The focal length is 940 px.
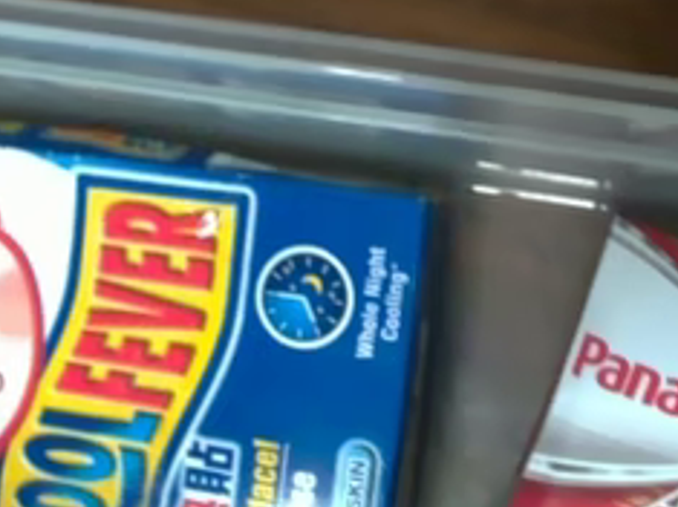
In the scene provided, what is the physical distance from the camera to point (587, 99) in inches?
8.33

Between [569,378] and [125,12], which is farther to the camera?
[125,12]

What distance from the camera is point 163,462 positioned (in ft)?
0.664

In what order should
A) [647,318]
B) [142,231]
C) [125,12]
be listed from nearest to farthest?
1. [647,318]
2. [142,231]
3. [125,12]

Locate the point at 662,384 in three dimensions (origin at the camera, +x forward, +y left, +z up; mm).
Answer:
(182, -65, -26)

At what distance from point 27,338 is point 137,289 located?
27mm

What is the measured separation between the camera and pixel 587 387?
18.4cm

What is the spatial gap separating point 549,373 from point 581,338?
33mm

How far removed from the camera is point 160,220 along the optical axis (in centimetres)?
20.3

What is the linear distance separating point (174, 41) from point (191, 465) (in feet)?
0.345

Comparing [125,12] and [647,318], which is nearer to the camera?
[647,318]

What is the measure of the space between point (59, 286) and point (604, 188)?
123mm

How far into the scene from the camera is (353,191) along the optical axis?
192mm

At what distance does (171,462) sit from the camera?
7.95 inches

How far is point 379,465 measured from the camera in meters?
0.191

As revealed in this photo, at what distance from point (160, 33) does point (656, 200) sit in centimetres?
12.8

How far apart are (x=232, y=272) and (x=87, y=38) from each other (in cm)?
8.5

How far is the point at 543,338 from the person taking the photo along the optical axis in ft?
0.711

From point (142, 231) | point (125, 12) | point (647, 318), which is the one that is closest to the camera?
point (647, 318)

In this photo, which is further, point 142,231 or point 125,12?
point 125,12

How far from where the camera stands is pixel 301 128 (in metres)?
0.232

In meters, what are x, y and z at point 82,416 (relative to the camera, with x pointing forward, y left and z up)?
(0.207, 0.054, -0.035)

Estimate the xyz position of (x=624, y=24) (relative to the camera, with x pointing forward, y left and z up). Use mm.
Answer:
(215, -67, 54)
